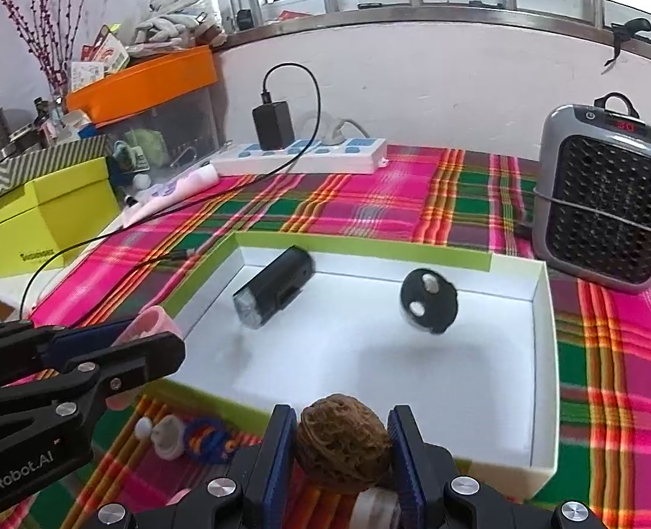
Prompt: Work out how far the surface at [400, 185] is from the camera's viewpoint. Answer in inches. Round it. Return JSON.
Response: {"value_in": 16}

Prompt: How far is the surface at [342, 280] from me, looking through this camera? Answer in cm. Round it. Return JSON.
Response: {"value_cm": 28}

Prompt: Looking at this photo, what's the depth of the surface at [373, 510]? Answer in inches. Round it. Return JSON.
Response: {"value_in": 5}

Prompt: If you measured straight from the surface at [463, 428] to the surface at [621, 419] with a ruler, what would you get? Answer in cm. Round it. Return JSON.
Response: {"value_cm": 10}

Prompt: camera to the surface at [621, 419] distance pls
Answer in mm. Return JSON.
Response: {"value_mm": 147}

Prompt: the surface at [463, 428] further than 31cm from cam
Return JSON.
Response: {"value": false}

